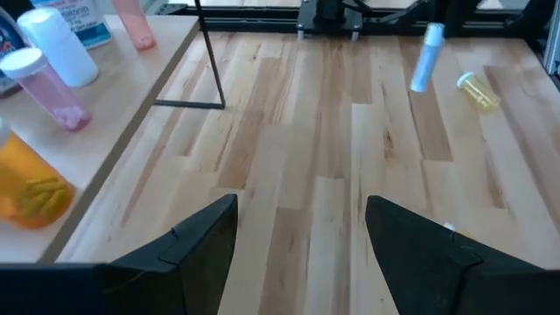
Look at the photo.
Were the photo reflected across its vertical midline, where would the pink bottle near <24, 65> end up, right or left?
right

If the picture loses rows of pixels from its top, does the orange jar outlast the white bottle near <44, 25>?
yes

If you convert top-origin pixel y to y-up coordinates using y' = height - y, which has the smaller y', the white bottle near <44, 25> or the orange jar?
the orange jar

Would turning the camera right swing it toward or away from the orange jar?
away from

